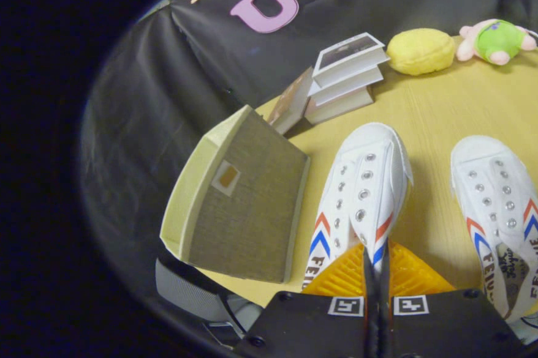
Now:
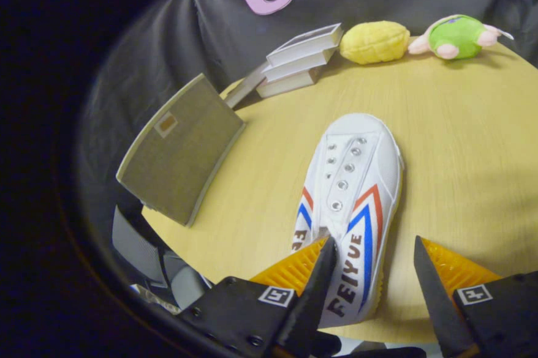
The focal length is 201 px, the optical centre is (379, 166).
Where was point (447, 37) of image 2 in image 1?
[496, 43]
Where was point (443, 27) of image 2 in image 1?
[489, 33]
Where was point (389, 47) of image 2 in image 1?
[444, 56]
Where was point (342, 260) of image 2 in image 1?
[533, 265]
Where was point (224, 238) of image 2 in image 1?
hidden
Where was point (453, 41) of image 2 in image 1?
[503, 48]
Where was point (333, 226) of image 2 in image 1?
[518, 243]
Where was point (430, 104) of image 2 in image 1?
[513, 115]
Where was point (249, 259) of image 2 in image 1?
hidden
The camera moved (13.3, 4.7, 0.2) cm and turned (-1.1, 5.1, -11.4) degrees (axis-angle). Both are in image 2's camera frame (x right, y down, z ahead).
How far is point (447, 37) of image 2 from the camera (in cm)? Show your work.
In image 1: (496, 43)
Lens distortion: too large to triangulate
Depth ≈ 29.8 cm
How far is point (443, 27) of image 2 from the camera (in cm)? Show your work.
In image 1: (489, 33)
Lens distortion: too large to triangulate
Depth ≈ 29.5 cm
